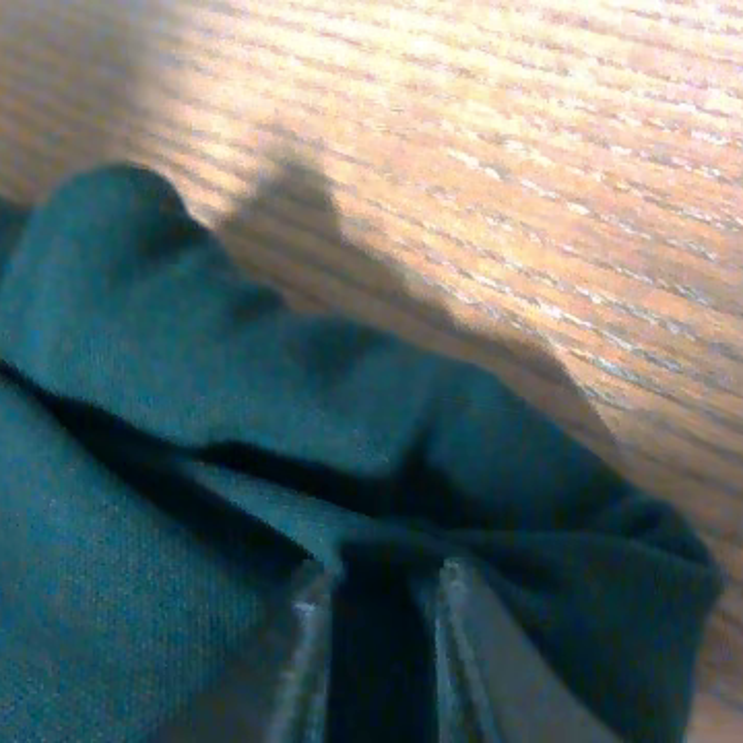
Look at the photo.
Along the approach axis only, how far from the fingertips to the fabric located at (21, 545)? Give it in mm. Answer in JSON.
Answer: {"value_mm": 14}
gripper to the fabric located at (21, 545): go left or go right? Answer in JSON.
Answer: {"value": "left"}
